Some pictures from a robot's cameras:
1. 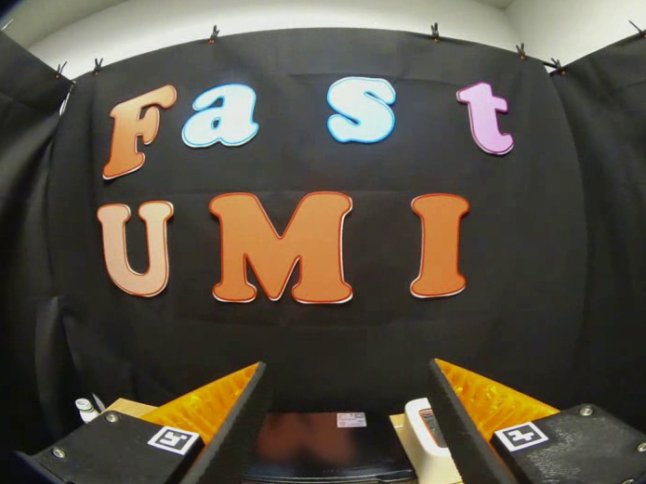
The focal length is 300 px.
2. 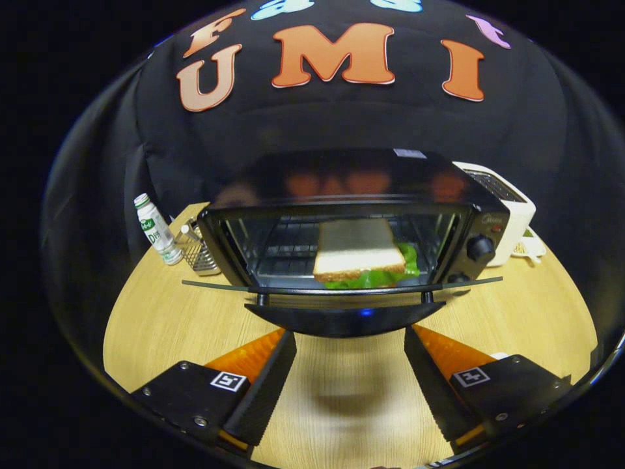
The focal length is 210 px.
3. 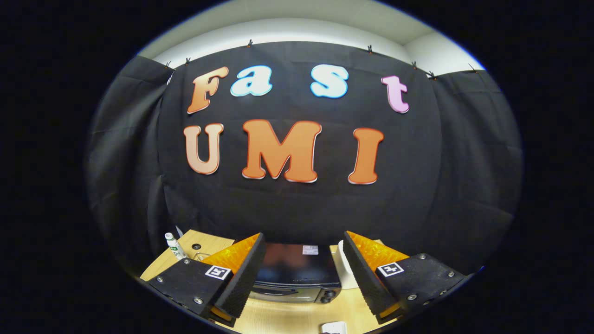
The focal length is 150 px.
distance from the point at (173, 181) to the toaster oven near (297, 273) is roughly 95.4 centimeters
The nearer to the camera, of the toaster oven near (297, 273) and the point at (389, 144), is the toaster oven near (297, 273).
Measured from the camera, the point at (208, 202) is 72.3 centimeters away.
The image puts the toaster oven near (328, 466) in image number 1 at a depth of 29.0 centimeters.
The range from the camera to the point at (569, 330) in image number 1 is 69.1 centimeters.
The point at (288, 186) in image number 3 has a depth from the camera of 68.1 centimeters.
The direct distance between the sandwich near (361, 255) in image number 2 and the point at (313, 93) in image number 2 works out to 55.2 centimeters.
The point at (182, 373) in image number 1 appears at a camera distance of 72.1 centimeters.
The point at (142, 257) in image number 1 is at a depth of 73.9 centimeters.
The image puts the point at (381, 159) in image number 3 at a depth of 66.2 centimeters.
